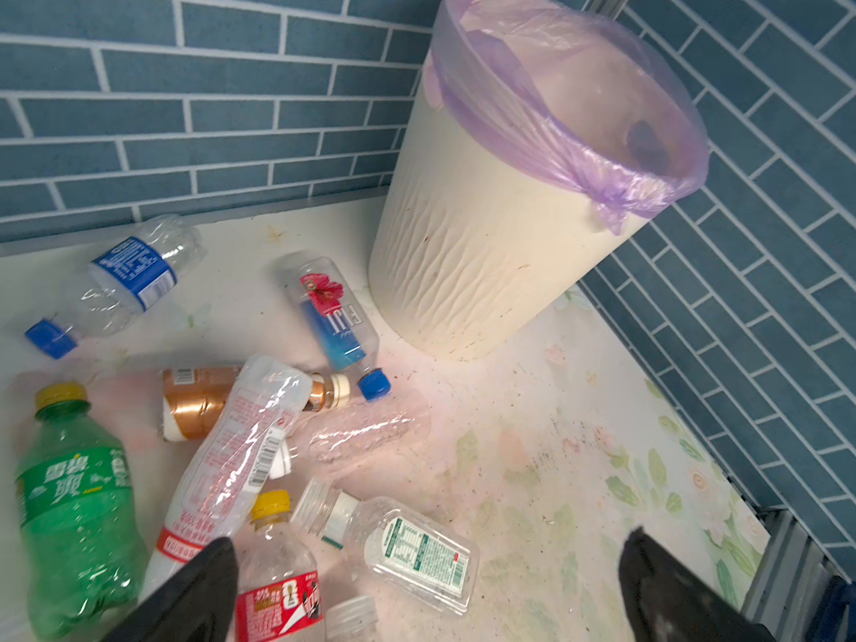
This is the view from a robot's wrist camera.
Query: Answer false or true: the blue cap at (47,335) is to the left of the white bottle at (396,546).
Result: true
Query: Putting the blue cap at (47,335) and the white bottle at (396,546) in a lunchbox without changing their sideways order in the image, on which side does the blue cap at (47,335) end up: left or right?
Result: left
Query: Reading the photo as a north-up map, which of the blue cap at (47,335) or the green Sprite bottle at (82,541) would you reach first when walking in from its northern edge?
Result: the blue cap
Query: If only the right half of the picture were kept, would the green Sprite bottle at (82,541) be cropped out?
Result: yes
